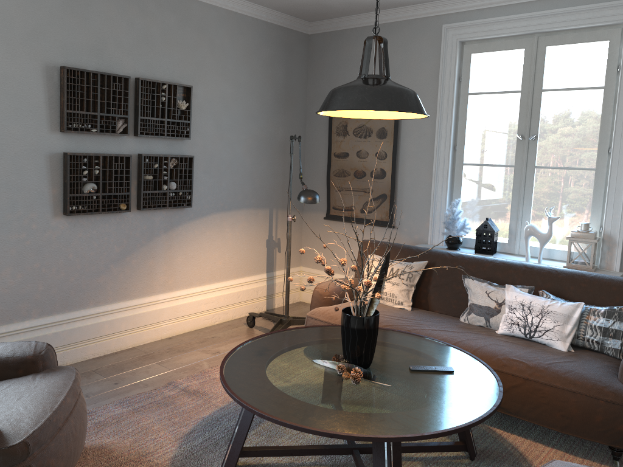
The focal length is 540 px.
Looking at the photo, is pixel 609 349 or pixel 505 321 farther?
pixel 505 321

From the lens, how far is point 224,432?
2.83 m

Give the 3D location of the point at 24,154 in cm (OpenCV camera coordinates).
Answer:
(-179, -47, 336)

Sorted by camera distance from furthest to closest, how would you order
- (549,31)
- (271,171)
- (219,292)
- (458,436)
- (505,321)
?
(271,171) → (219,292) → (549,31) → (505,321) → (458,436)

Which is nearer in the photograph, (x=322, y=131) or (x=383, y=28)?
(x=383, y=28)

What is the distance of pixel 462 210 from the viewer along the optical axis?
4263 mm

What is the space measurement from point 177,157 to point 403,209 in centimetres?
196

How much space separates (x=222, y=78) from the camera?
4487 millimetres

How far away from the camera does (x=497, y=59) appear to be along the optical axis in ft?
13.6

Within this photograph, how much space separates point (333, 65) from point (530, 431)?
3.55 metres

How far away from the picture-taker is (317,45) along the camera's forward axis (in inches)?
204

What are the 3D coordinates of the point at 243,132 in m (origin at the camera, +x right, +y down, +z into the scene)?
(-0.60, -0.86, 4.73)

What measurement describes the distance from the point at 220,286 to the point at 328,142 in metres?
1.70

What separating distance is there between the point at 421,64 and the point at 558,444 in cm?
304

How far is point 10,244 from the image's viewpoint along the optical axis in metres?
3.35

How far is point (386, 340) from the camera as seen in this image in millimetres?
2957

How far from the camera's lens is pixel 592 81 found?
3744mm

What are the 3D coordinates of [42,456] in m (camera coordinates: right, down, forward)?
(-1.00, 0.84, 2.00)

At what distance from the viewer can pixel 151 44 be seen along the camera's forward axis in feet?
12.9

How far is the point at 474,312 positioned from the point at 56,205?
2811 millimetres

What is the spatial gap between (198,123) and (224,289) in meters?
1.45

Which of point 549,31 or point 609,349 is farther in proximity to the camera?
point 549,31

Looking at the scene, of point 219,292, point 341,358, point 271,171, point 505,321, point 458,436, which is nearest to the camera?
point 341,358
